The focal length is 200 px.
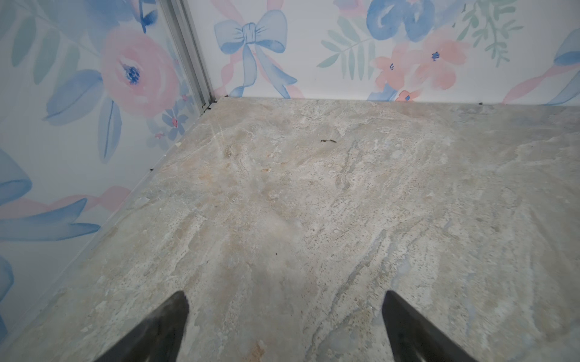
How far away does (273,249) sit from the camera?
0.641ft

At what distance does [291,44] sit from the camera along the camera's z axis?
0.371m

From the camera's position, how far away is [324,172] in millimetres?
260

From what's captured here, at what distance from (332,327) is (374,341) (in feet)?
0.096

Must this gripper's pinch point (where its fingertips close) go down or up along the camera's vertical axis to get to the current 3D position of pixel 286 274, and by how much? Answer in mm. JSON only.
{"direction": "down", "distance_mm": 25}

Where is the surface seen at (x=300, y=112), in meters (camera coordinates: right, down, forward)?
(0.026, -0.121, 0.366)

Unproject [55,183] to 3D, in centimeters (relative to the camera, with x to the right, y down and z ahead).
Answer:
(-26.6, 0.0, 23.4)

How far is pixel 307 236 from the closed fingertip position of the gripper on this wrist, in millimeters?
109

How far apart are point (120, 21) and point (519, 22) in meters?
0.573

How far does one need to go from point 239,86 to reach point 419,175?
37.5cm

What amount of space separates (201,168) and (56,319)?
186mm

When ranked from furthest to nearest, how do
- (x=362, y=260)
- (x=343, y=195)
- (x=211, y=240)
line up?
(x=343, y=195) > (x=211, y=240) > (x=362, y=260)

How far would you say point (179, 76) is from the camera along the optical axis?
15.13 inches

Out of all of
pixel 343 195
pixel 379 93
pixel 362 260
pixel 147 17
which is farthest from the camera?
pixel 379 93

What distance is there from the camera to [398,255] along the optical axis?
0.183 m

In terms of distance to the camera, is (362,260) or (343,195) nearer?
(362,260)

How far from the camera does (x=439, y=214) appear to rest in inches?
8.15

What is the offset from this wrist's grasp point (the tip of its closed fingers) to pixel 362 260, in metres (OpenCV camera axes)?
(0.068, 0.014, 0.087)

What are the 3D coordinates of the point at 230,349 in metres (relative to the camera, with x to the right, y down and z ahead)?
(-0.041, 0.113, 0.147)

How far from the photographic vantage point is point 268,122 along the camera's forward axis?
13.73 inches

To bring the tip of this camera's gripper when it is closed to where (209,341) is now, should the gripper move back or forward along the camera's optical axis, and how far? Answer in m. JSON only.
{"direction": "forward", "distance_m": 0.056}

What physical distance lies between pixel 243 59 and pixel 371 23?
237 millimetres

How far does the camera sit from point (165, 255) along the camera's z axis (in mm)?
200

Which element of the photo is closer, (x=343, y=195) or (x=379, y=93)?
(x=343, y=195)

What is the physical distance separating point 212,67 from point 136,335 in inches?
18.18

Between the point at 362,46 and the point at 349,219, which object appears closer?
the point at 349,219

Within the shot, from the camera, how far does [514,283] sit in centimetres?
16.1
